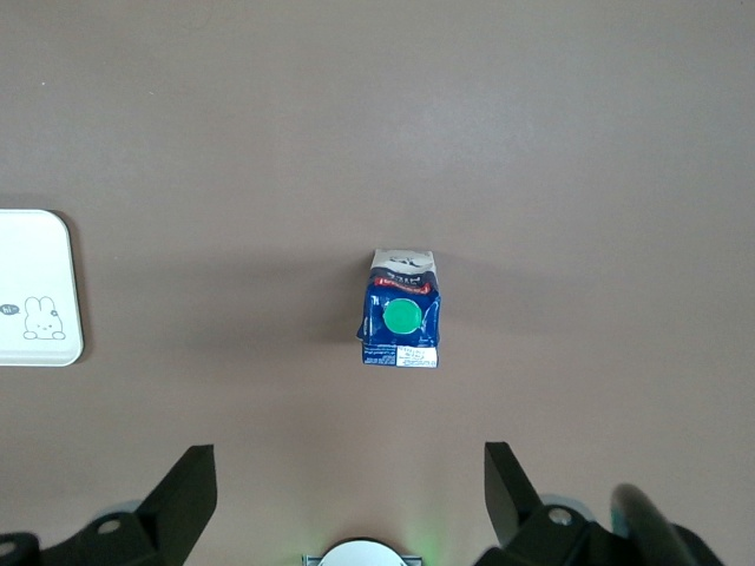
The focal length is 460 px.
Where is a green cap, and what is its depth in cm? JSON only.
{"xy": [402, 315], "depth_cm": 41.5}
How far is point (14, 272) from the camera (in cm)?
62.3
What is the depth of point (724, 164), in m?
0.573
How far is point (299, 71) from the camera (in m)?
0.563
